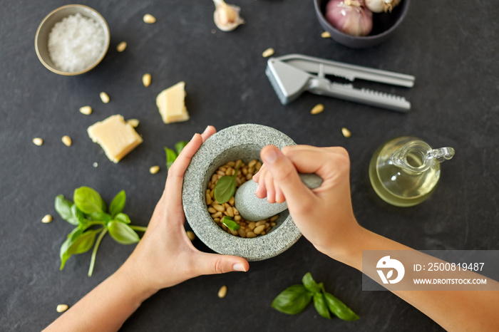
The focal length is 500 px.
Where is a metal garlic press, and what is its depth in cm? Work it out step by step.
Location: (316, 81)
Edge pixels: (265, 71), (410, 87)
Apparent span = sqrt((410 - 265)^2 + (87 - 71)^2) = 146 px
Real span ≈ 16.8 cm
Distance = focal length * real span / apparent span = 500 * 16.8 / 146 = 57.5 cm
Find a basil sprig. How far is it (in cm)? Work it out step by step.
Location: (93, 223)
Edge pixels: (62, 218), (146, 227)
Apparent span = sqrt((146 - 62)^2 + (227 - 218)^2) = 84 px
Real span ≈ 9.4 cm
Distance = focal length * real span / apparent span = 500 * 9.4 / 84 = 56.0 cm
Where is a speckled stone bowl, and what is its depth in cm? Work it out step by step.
Location: (202, 175)
Edge pixels: (224, 130), (247, 259)
Apparent span = sqrt((247 - 224)^2 + (259 - 130)^2) = 131 px
Real span ≈ 12.3 cm
Distance = focal length * real span / apparent span = 500 * 12.3 / 131 = 46.9 cm
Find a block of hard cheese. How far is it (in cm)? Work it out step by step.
Location: (115, 137)
Edge pixels: (90, 125), (135, 147)
Apparent span = sqrt((135 - 90)^2 + (147 - 125)^2) = 50 px
Real span ≈ 5.6 cm
Distance = focal length * real span / apparent span = 500 * 5.6 / 50 = 56.0 cm
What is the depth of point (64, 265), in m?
0.573
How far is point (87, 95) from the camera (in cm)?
59.8
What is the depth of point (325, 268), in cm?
56.5
